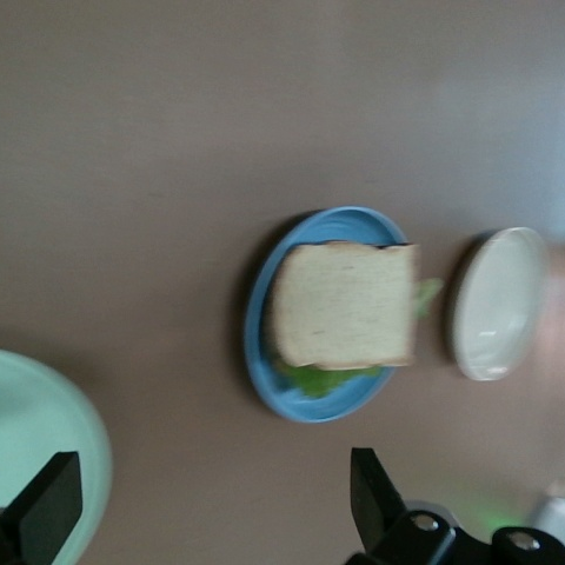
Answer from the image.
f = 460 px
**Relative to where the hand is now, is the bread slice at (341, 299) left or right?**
right

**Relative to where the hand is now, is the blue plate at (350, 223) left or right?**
right

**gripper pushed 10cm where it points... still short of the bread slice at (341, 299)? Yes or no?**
yes

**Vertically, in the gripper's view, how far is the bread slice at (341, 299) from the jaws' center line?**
3.2cm up

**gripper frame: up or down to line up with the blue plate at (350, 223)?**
up

